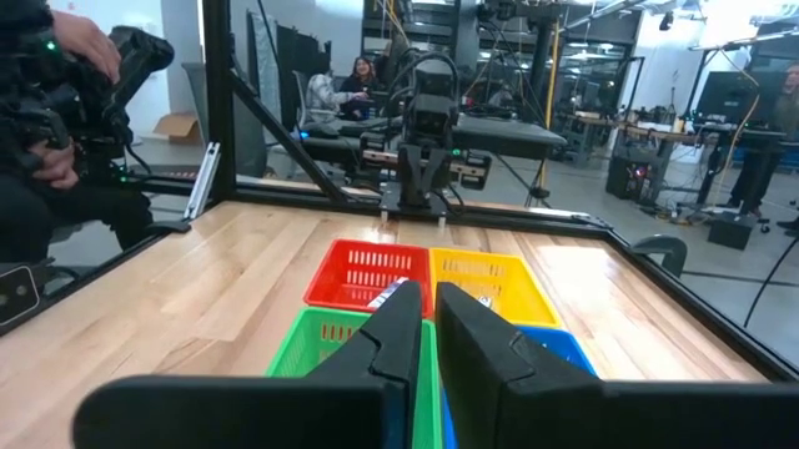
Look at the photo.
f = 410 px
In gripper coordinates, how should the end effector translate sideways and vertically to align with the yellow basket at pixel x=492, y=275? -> right by 10.4 cm / down by 16.9 cm
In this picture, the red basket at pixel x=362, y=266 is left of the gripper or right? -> left
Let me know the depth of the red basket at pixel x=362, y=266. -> 48.9 cm
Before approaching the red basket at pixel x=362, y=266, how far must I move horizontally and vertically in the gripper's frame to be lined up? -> left by 5.3 cm / down by 15.9 cm
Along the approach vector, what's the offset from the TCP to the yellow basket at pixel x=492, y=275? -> 34.2 cm
